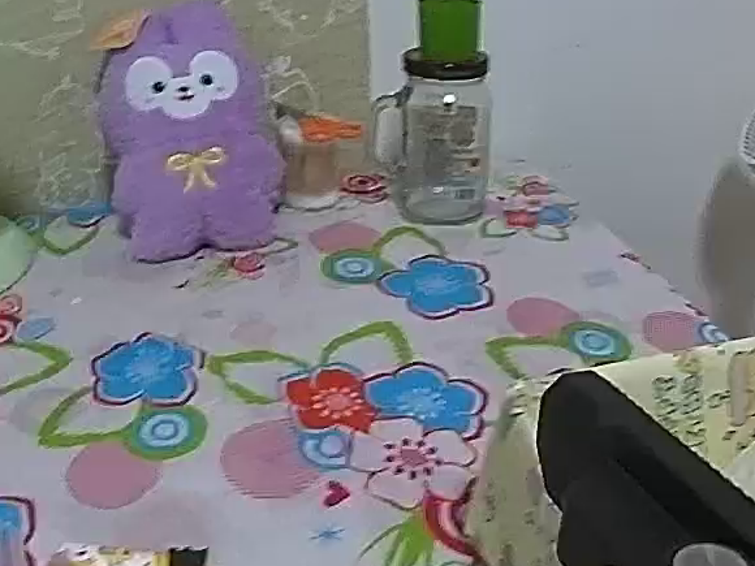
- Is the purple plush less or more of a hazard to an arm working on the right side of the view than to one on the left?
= less
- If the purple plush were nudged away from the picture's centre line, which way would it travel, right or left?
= left
